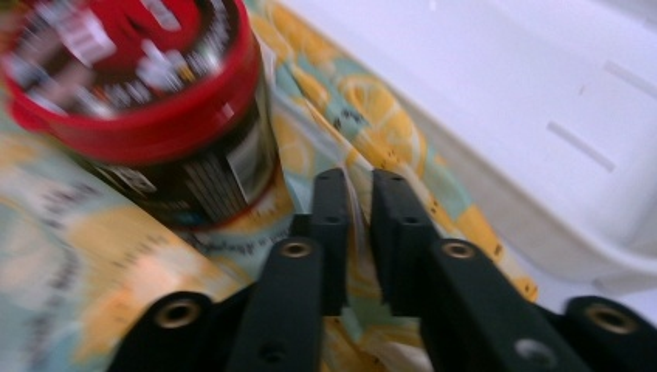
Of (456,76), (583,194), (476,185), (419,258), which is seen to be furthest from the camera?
(456,76)

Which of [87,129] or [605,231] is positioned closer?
[87,129]

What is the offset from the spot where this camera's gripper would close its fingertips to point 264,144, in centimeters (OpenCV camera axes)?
(-3.2, -2.4, 1.0)

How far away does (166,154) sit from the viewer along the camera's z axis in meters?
0.089

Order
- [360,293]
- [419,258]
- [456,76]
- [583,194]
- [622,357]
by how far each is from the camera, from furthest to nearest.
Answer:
1. [456,76]
2. [583,194]
3. [360,293]
4. [419,258]
5. [622,357]

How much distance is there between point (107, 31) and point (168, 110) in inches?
1.18

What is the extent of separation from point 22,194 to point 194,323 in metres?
0.085

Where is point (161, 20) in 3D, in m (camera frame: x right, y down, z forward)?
(-0.044, -0.044, 0.089)

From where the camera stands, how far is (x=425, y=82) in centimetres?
18.0

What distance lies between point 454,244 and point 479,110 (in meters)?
0.124

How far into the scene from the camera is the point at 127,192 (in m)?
0.107

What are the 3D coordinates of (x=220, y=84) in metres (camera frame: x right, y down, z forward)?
(-0.027, -0.026, 0.085)

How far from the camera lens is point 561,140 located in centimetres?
16.5

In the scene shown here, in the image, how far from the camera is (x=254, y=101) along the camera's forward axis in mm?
103

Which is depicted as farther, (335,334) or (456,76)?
(456,76)

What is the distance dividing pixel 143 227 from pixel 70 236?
0.026m

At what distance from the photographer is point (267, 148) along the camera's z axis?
12.1cm

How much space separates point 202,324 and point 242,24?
76mm

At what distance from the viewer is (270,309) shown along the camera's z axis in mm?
55

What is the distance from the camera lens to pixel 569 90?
0.589ft

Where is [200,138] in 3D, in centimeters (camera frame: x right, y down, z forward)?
(-3.4, -1.3, 9.1)

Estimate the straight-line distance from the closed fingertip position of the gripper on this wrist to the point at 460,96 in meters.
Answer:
0.105

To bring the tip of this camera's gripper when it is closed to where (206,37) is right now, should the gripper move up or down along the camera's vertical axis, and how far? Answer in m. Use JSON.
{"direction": "up", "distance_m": 0.048}

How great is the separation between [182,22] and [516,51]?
0.184 metres

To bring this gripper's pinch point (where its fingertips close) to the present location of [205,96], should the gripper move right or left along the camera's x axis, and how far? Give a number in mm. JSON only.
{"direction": "left", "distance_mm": 39}

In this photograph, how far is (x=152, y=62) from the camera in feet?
0.275

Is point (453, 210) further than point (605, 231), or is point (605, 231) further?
point (605, 231)
